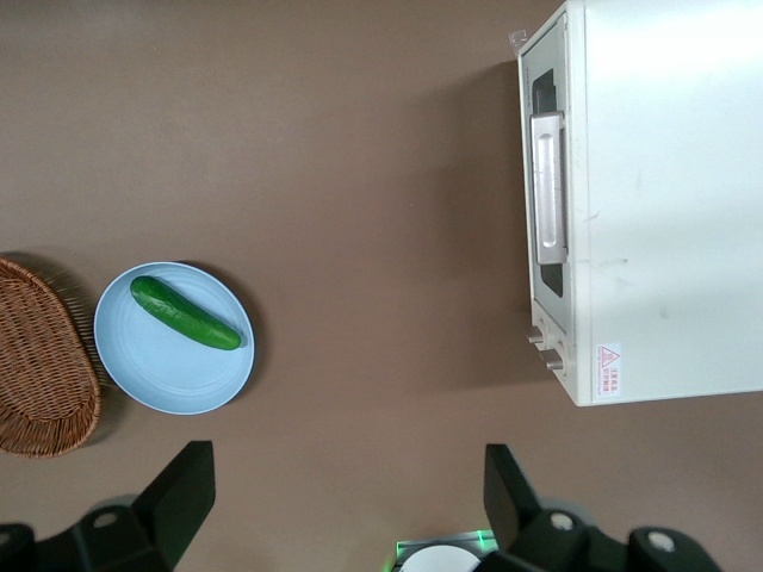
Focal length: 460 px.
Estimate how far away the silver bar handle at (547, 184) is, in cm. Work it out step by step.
Real span ≈ 13.2 cm
Edges: (546, 113), (550, 263)
Span in pixels = √((550 - 546)² + (263 - 113)²) = 150 px
Distance from the camera = focal length × real span / span in pixels = 460 × 13.2 / 150 = 40.5 cm
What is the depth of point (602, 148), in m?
0.378
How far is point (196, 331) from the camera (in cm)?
60.7
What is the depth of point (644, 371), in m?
0.428
